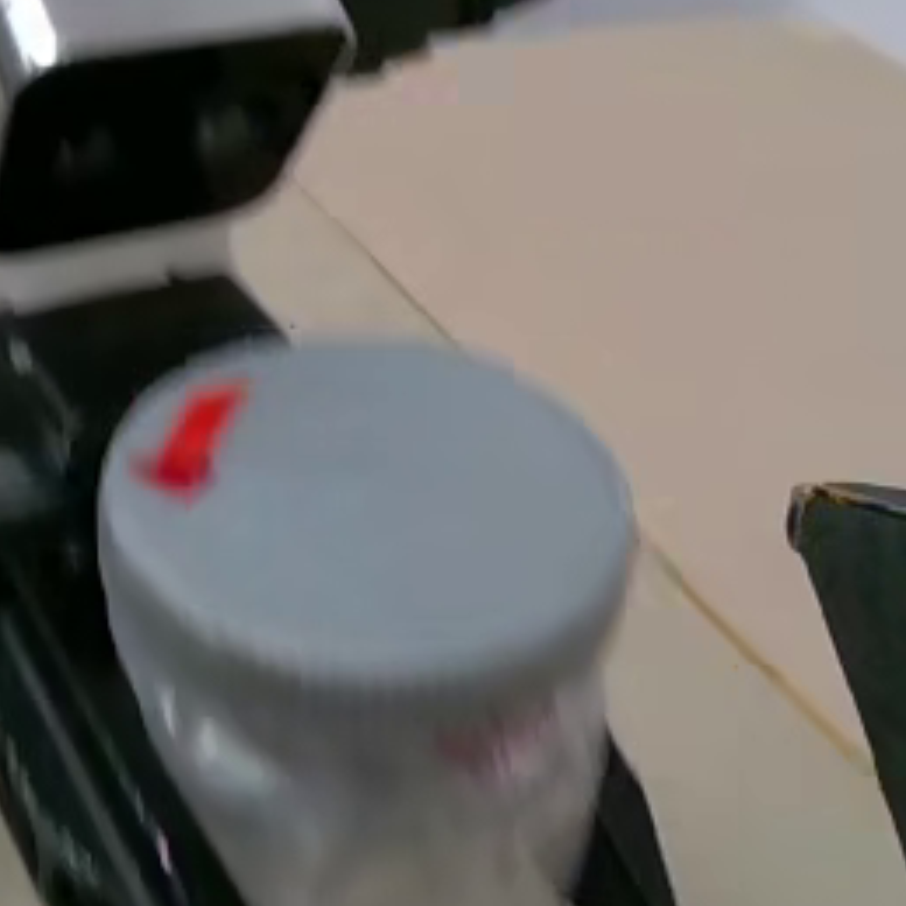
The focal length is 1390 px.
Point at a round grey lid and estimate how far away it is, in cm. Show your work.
Location: (379, 526)
Opposite edges: (99, 528), (631, 528)
Apparent span = 631 - 99 = 532 px
True span ≈ 4.5 cm
Depth = focal length · true span / apparent span = 1390 · 4.5 / 532 = 11.8 cm
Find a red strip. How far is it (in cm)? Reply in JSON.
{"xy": [176, 470], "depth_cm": 12.4}
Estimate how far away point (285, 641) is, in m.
0.105
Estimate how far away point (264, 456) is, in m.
0.125
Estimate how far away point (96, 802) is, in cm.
12.8
